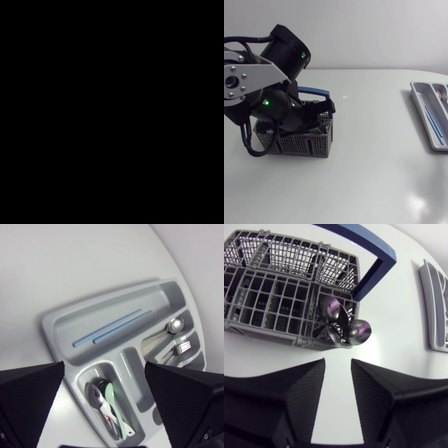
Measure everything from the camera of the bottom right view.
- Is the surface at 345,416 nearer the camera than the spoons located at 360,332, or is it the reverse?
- I'd say the spoons located at 360,332.
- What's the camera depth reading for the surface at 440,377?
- Maybe 16.2 in.
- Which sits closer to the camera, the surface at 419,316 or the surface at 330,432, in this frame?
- That's the surface at 330,432.
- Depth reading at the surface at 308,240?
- Its depth is about 6.8 in.
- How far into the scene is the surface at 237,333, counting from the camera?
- About 8.1 in from the camera.
